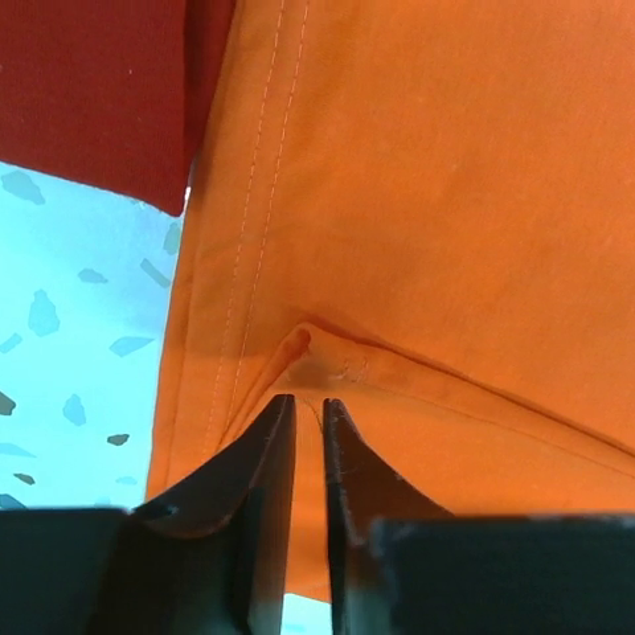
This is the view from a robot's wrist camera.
Does the orange cloth seen at x=470, y=212 appear on the left or right relative to the tool tip?
Answer:
right
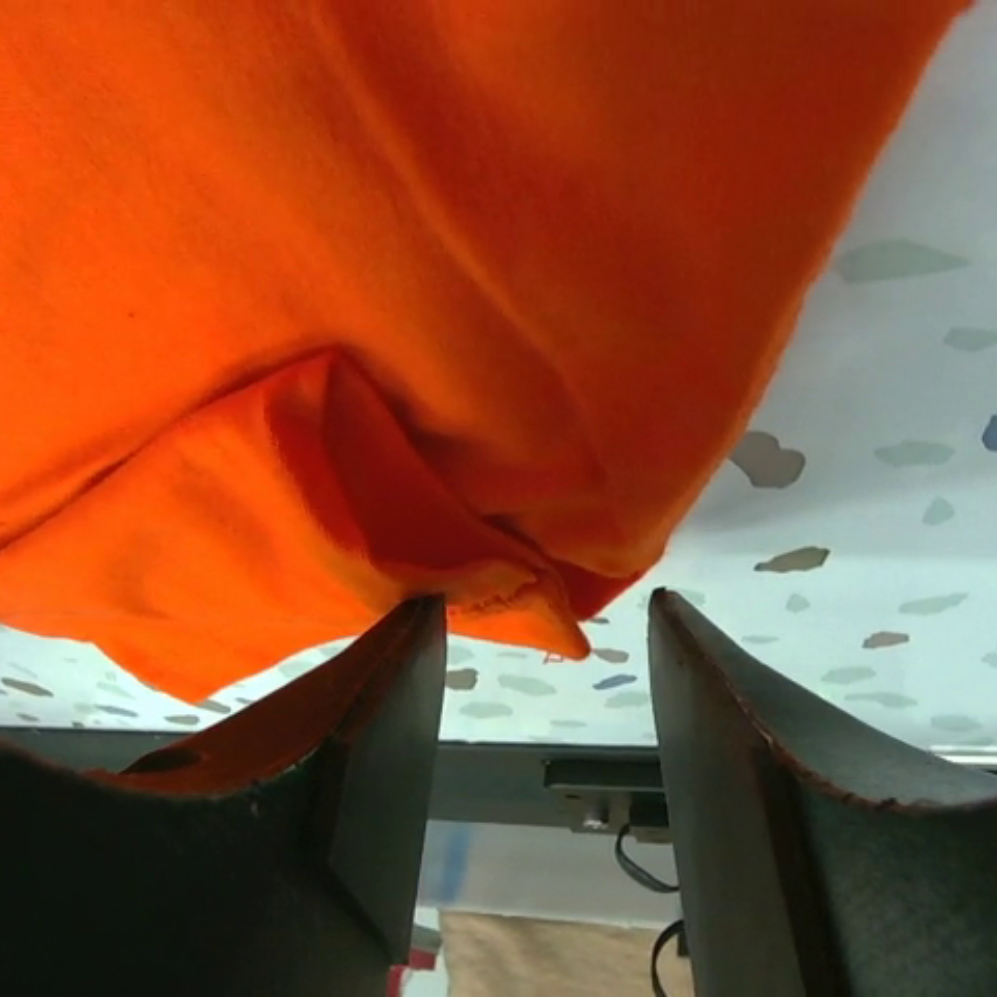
Does the orange cloth seen at x=293, y=316 appear on the left or right relative to the tool tip?
Answer:
left
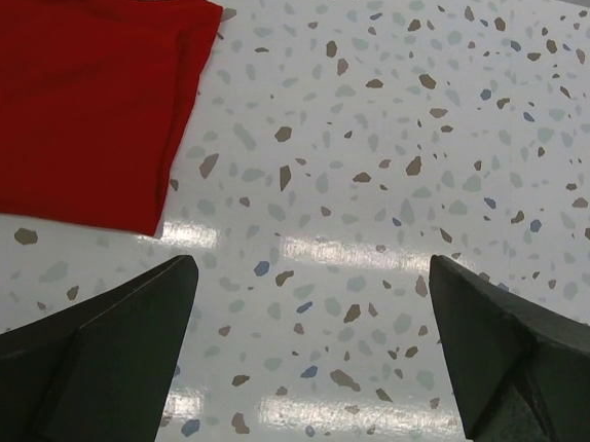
Does the cloth seen at x=99, y=69 appear on the left or right relative to the tool tip?
Answer:
left
